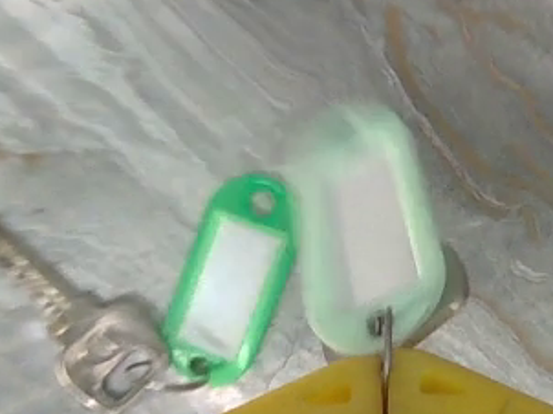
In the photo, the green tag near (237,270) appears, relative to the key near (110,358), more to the right.
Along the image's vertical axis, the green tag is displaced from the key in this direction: up.
